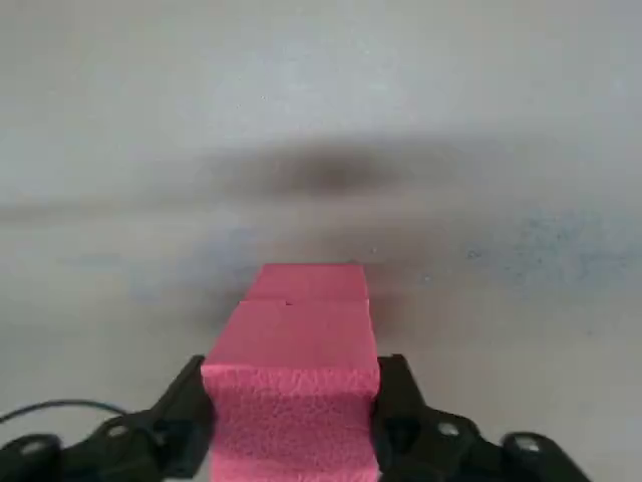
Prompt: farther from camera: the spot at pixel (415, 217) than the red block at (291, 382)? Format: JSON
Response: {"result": true}

